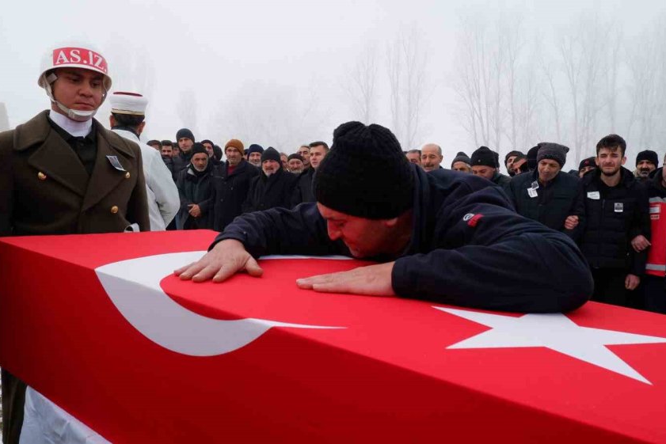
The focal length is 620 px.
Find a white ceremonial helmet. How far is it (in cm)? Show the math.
Location: (73, 62)
Endpoints: (62, 45), (91, 117)
Apparent size = √((91 - 62)² + (117 - 45)²) = 78 px
Real size ≈ 27.2 cm
Distance = focal length · real size / apparent size = 620 · 27.2 / 78 = 216.2 cm
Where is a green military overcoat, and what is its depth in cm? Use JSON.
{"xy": [47, 195], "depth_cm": 212.1}
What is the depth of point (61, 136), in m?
2.194
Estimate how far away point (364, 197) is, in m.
1.418
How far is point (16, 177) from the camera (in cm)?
206.9
